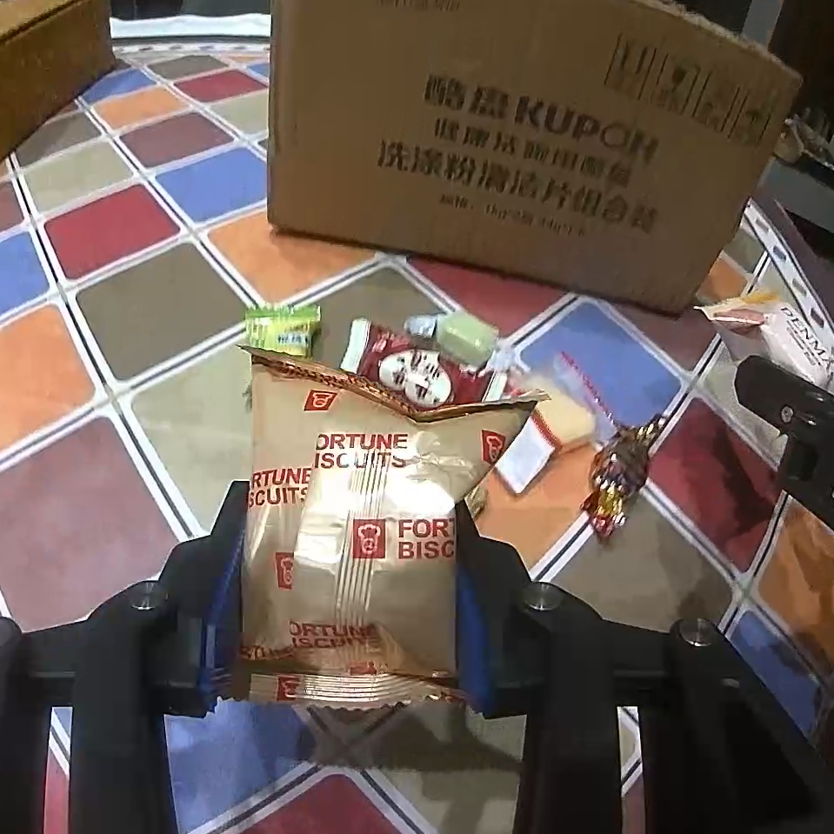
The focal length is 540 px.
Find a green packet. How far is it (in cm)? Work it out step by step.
Pixel: (270, 329)
Opposite edges: (245, 330), (316, 330)
Apparent size = 316 - 245 = 71 px
Physical size ≈ 3.0 cm
Distance from the camera = focal length · physical size / apparent size = 540 · 3.0 / 71 = 22.8 cm
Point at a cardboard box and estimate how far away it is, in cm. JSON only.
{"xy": [472, 104], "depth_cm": 19.6}
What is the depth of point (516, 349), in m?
0.233
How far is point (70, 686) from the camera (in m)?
0.061
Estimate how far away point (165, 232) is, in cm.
26.9
